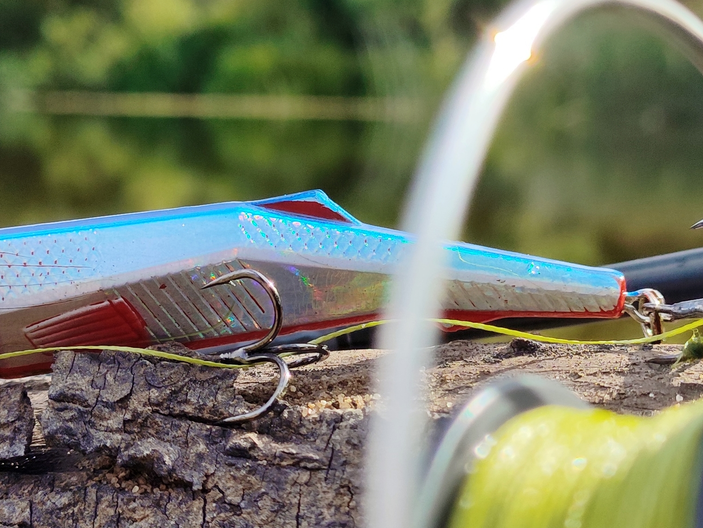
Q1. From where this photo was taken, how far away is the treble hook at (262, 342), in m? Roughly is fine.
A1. 0.18

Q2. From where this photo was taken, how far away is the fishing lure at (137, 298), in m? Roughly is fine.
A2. 0.18

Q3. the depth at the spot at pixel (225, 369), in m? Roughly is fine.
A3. 0.18

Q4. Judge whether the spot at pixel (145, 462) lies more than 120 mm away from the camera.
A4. yes

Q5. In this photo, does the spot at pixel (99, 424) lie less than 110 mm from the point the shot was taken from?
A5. no

